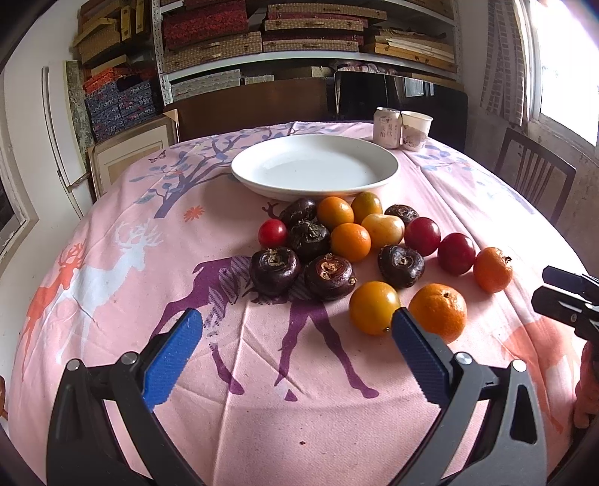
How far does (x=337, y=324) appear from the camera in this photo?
0.540 ft

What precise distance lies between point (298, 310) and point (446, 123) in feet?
5.203

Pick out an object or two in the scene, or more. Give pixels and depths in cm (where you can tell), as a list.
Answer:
- wooden chair (535, 175)
- red cherry tomato (273, 232): 21.7 cm
- empty white plate (314, 168): 36.1 cm
- paper cup (416, 125): 39.4 cm
- drink can (386, 125): 41.8 cm

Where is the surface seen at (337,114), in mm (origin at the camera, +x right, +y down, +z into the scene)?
(217, -699, 1070)

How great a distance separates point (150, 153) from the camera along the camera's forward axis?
101.0 cm

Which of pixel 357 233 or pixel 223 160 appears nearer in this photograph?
pixel 357 233

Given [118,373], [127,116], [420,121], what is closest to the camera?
[118,373]

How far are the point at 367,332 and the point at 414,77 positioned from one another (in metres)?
1.513

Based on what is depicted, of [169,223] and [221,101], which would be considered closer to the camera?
[169,223]

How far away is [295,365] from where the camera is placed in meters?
0.141

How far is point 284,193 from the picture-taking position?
0.811 ft

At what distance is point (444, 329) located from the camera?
119 mm

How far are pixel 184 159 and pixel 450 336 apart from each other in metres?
0.576

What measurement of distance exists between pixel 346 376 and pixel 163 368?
112 millimetres

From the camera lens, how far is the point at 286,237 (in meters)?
0.219

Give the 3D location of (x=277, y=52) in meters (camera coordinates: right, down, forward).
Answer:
(-0.098, -1.025, 0.891)

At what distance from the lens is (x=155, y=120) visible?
93.5 cm

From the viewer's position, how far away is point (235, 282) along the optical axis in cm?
20.2
